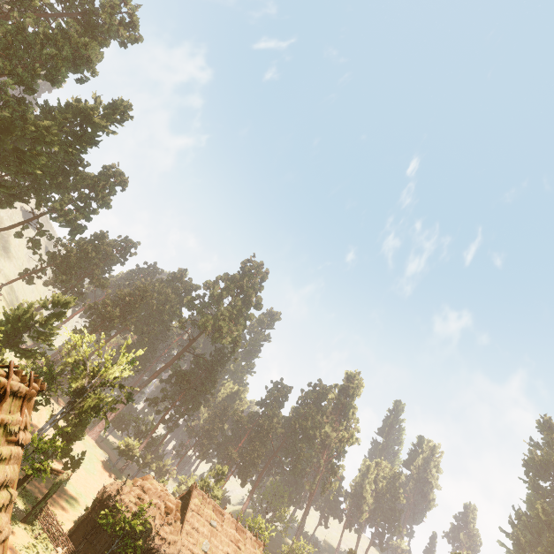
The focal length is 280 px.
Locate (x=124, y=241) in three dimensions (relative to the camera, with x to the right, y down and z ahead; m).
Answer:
(-35.87, -8.30, 66.57)

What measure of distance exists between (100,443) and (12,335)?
128 ft

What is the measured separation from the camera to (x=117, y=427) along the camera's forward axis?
63986mm

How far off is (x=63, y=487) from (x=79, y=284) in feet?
142

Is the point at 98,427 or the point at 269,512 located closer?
the point at 98,427

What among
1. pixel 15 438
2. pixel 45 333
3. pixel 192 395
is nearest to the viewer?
pixel 15 438

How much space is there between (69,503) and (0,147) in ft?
134

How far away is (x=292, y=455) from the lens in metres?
72.2

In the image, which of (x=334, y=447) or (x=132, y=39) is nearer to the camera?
(x=132, y=39)

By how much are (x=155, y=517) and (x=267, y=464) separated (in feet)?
172

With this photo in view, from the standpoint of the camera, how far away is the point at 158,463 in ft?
212

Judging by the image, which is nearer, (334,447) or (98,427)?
(98,427)

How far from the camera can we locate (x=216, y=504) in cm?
3340

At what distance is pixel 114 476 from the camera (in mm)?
47151

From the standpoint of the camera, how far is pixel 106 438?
68.8 metres

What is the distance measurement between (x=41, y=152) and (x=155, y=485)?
43359 mm

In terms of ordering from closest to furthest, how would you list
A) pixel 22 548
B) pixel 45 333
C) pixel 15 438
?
pixel 15 438 → pixel 22 548 → pixel 45 333

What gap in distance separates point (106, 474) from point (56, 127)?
170 feet

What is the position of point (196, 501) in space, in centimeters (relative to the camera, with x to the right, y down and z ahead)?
(-890, 2492, 3163)

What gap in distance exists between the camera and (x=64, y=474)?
22.5m

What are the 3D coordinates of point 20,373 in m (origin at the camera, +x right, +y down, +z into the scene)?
(-10.56, 3.97, 11.75)

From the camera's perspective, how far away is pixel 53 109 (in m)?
39.1

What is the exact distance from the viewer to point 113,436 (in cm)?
7632
